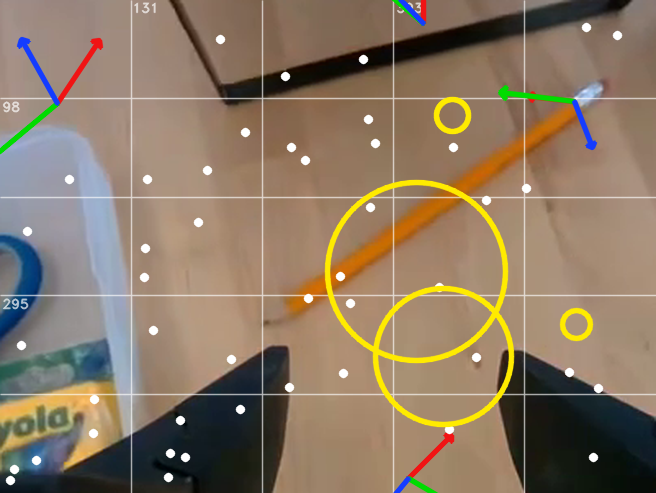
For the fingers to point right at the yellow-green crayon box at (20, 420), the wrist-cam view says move down.
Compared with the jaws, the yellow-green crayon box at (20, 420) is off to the left.
